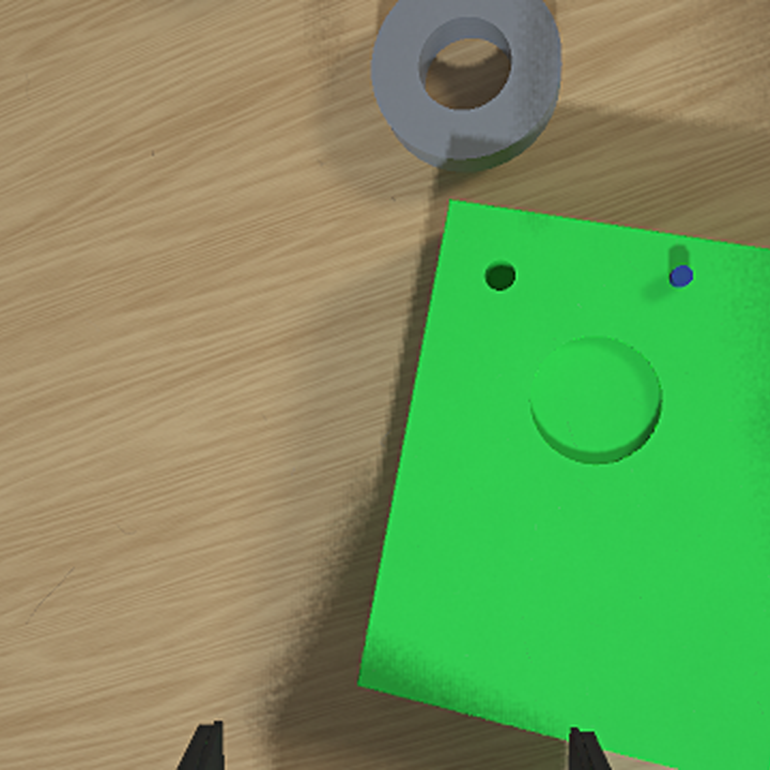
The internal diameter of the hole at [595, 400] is 1.6 inches.
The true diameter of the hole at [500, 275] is 0.4 inches.
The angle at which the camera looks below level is 80 deg.
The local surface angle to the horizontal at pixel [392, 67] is 0 deg.
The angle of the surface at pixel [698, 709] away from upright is 90 deg.
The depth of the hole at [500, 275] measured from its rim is 0.5 inches.
